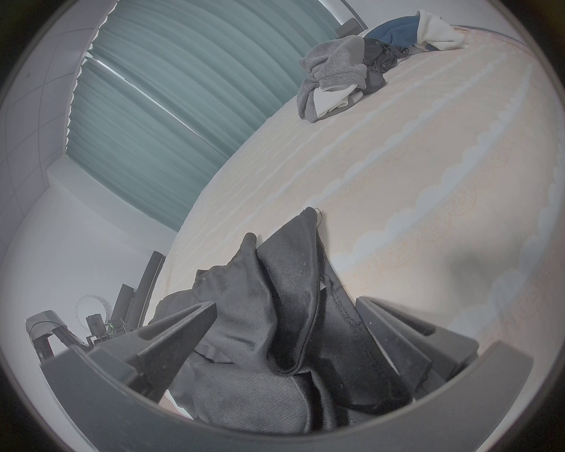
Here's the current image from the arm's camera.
Q1. distance from camera to the spot at pixel 347,161?
A1. Estimated at 0.16 meters.

Q2. distance from camera to the spot at pixel 166,189?
A2. Estimated at 1.78 meters.

Q3. distance from camera to the spot at pixel 200,104?
A3. Estimated at 1.15 meters.

Q4. distance from camera to the spot at pixel 174,183?
A4. Estimated at 1.75 meters.

Q5. distance from camera to the spot at pixel 401,232?
A5. Estimated at 0.09 meters.

Q6. distance from camera to the spot at pixel 393,157?
A6. Estimated at 0.12 meters.

Q7. Where along the depth axis is the spot at pixel 277,227, counting from the camera?
A7. The spot at pixel 277,227 sits about 0.19 meters away.

Q8. Determine the distance from the spot at pixel 200,104 to the spot at pixel 347,161.
A8. Approximately 1.74 meters.

